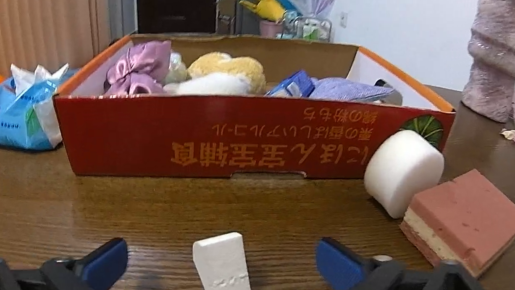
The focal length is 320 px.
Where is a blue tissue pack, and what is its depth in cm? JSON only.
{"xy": [15, 110], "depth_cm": 26.1}
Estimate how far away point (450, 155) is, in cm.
29.2
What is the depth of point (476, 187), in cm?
18.6
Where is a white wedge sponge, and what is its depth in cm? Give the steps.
Pixel: (225, 274)
Edges: (201, 282), (248, 271)
Size in the image = sqrt((248 - 201)**2 + (282 - 271)**2) = 48 px
Physical size ~ 2.3 cm
Distance = focal length * physical size / size in the image = 320 * 2.3 / 48 = 15.3 cm
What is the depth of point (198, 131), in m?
0.22
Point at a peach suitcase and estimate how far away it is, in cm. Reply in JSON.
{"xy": [15, 0], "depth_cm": 30.8}
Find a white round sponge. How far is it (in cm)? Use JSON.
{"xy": [403, 160], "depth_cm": 19.1}
